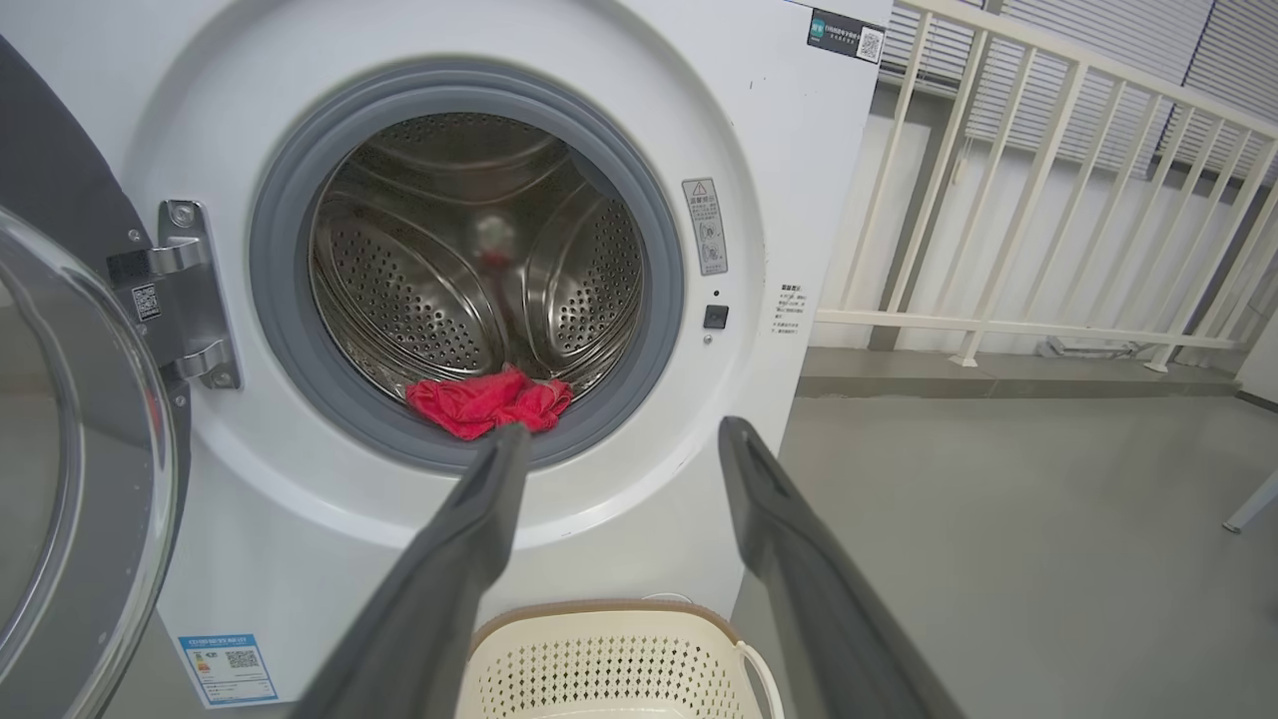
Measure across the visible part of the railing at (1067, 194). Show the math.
Actual span ~ 87.1 cm
Endpoints: (1026, 334), (1108, 58)
Span in the image = sqrt((1108 - 1026)**2 + (334 - 58)**2) = 288 px
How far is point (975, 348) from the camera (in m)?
1.779
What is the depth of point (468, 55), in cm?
32.5
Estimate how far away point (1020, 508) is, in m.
1.071
